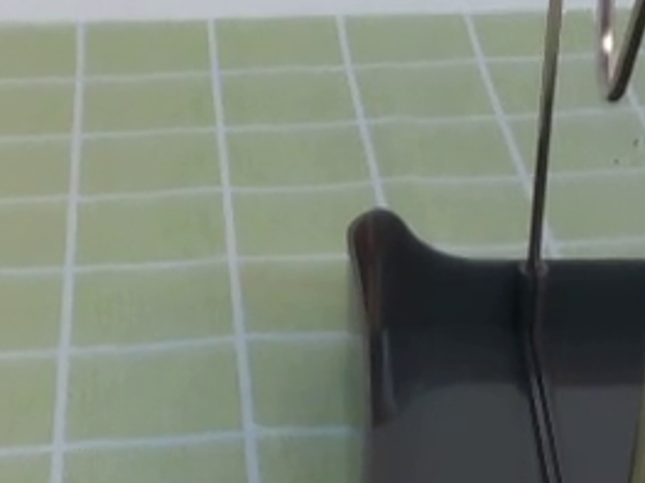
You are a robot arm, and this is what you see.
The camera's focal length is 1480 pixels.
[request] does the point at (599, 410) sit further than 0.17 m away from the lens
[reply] Yes.
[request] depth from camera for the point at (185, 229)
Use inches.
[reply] 19.1
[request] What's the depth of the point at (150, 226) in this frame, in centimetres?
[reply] 48.7
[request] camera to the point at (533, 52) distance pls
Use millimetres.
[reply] 600
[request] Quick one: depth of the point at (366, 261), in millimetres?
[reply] 442
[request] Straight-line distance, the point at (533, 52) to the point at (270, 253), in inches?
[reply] 7.1
